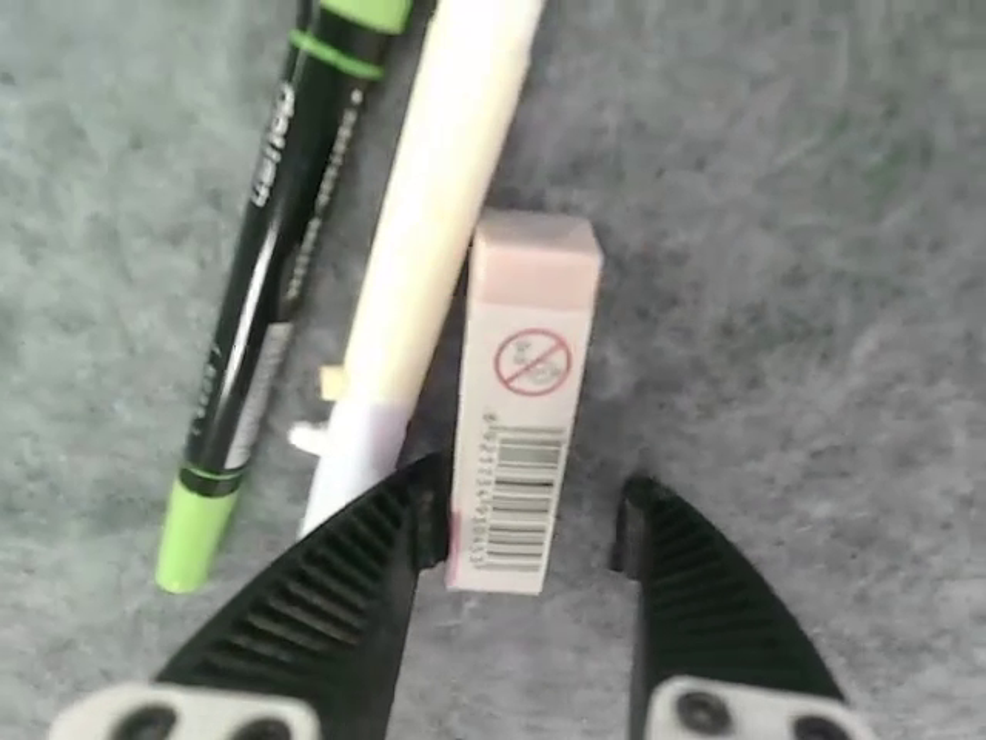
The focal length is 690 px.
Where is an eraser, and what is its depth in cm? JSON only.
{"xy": [521, 400], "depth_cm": 9.2}
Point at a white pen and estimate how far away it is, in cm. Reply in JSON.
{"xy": [418, 233], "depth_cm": 9.1}
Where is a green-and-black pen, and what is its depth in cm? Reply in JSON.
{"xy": [271, 309], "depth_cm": 9.8}
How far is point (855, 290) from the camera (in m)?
0.101
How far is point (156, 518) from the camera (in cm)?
13.2
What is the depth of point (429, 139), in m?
0.086
